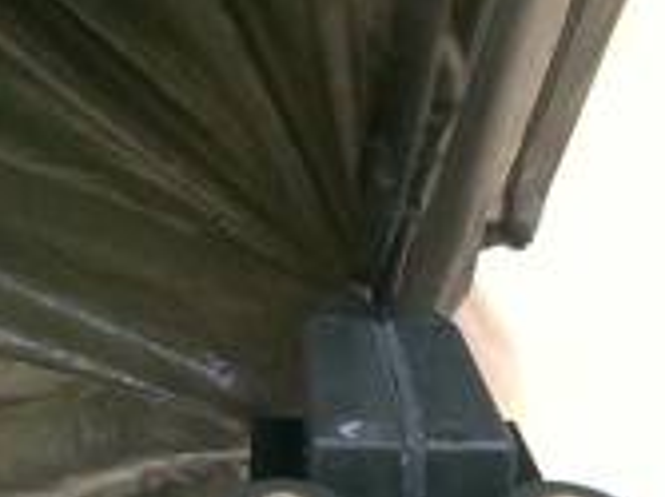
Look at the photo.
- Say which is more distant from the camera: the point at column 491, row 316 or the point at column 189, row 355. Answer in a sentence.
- The point at column 491, row 316 is deeper.
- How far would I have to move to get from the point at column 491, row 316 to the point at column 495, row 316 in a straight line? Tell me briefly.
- About 0.001 m, straight-line.
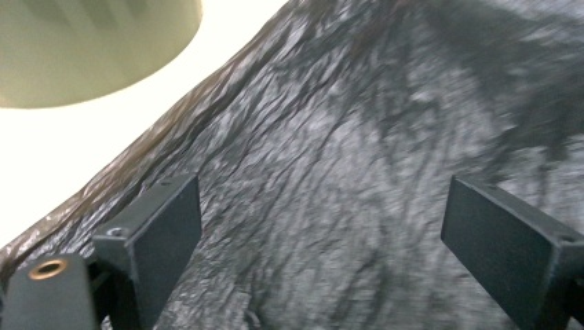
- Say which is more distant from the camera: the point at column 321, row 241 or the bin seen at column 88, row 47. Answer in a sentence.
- The bin seen at column 88, row 47 is deeper.
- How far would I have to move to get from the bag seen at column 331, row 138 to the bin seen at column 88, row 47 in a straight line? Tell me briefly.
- About 0.135 m, straight-line.
